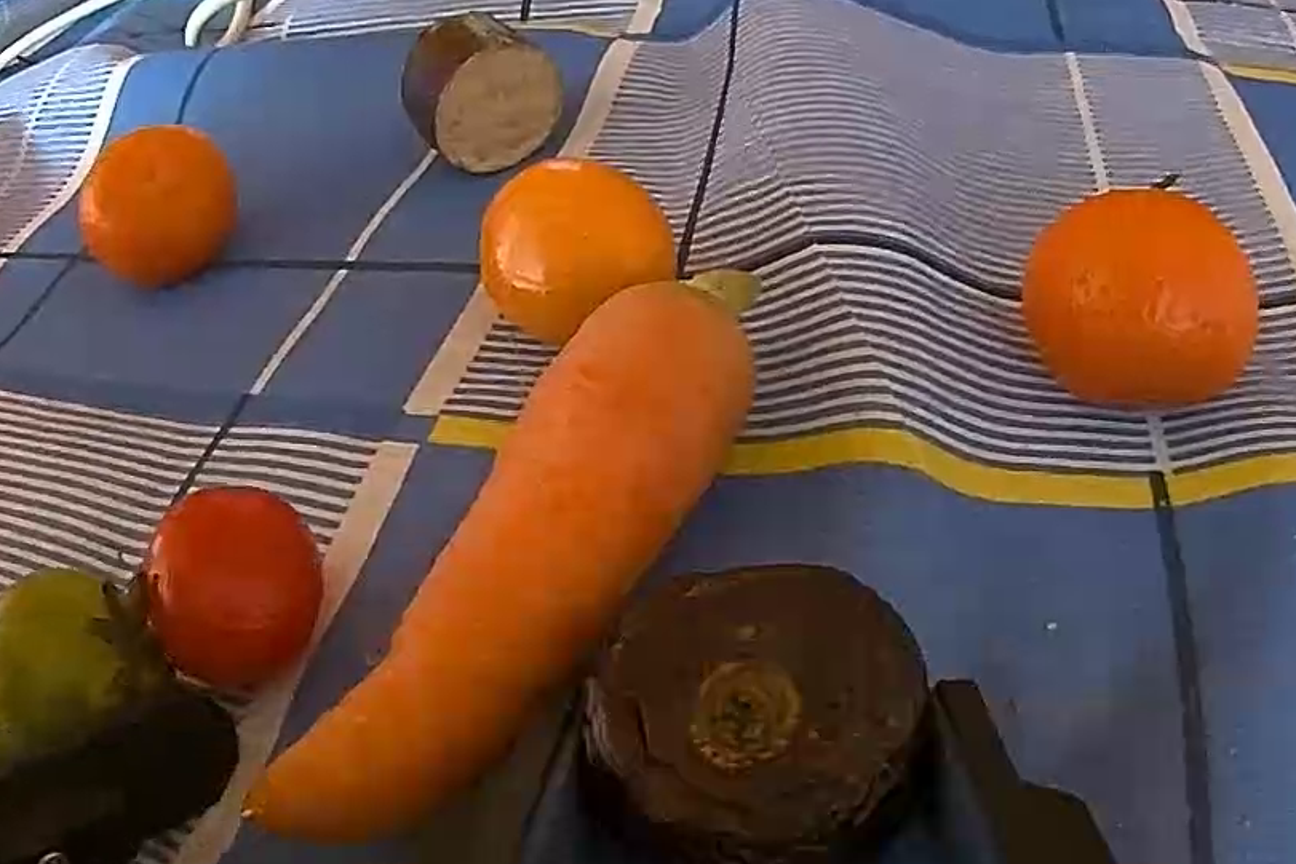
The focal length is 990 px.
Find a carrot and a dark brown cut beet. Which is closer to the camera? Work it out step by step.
Carrot: pixel (620, 438), depth ≈ 13.3 cm
Dark brown cut beet: pixel (755, 733), depth ≈ 10.3 cm
Comparison: 10.3 < 13.3
Closer to the camera: dark brown cut beet
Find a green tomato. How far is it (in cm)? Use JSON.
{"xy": [61, 655], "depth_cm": 10.8}
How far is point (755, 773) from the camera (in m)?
0.10
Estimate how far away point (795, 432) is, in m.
0.16
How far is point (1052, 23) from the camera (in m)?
0.26
